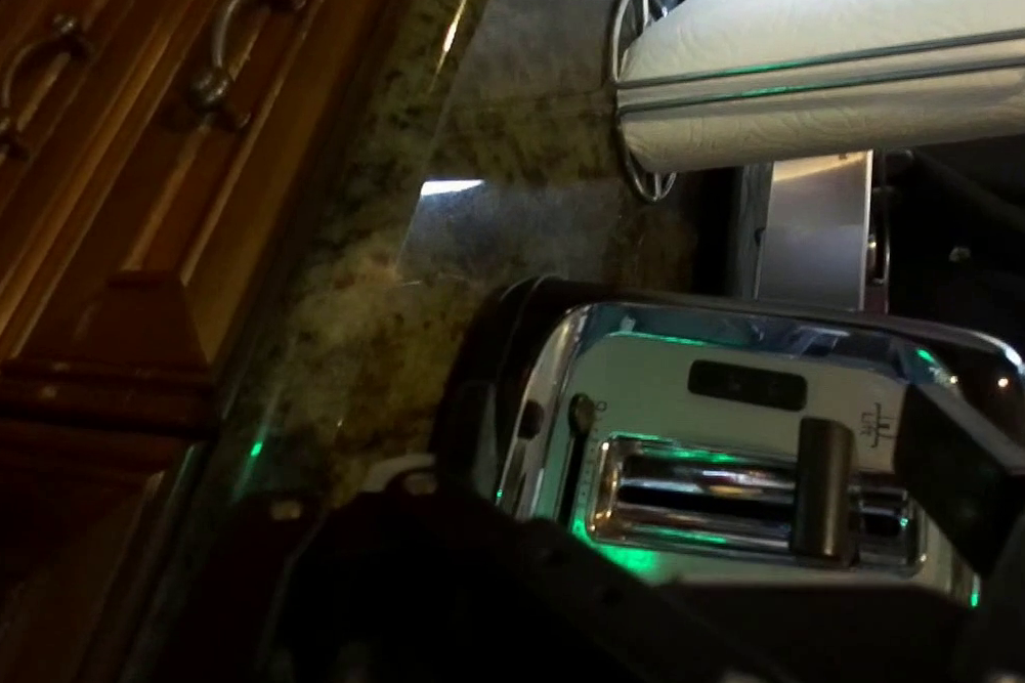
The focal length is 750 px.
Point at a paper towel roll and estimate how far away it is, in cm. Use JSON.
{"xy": [863, 71], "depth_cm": 35.5}
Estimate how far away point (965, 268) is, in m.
0.779
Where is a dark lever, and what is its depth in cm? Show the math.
Location: (823, 492)
Edge pixels: (821, 558), (831, 420)
Size in the image = √((831 − 821)² + (558 − 420)²) = 138 px
Physical size ≈ 3.9 cm
Distance from the camera = focal length × physical size / size in the image = 750 × 3.9 / 138 = 21.2 cm
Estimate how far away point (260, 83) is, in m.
0.339
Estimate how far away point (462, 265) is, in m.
0.283
